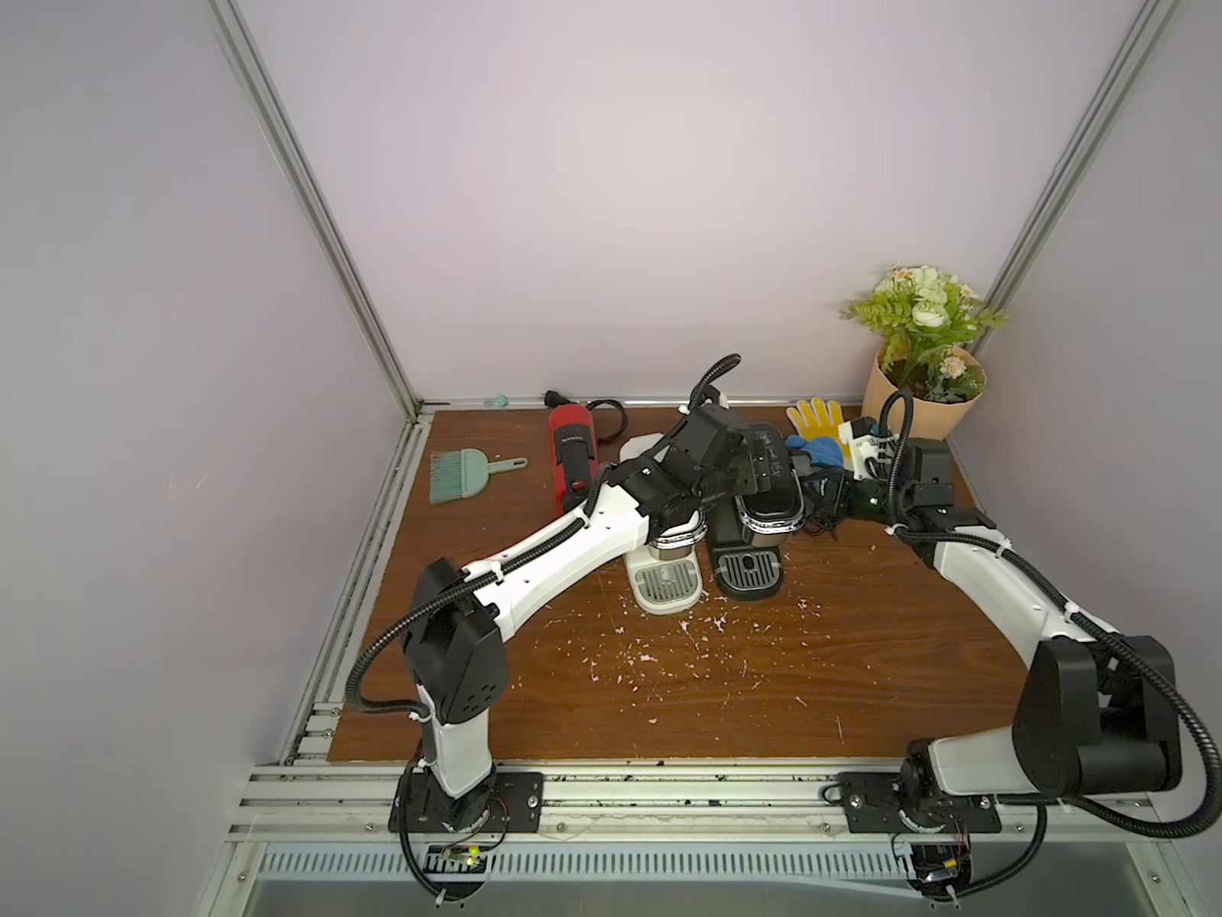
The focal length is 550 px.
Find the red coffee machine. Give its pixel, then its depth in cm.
(574, 437), 91.3 cm
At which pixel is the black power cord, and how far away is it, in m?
(551, 398), 1.242 m
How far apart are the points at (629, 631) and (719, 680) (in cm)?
16.0
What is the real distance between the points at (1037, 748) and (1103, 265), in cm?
91.2
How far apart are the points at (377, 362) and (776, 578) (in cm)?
89.1
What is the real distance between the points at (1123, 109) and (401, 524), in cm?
132.0
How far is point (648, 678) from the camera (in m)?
0.857
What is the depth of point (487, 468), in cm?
112.4
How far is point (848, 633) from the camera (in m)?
0.901
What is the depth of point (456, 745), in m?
0.564
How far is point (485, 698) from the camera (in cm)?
49.4
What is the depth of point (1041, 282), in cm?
95.6
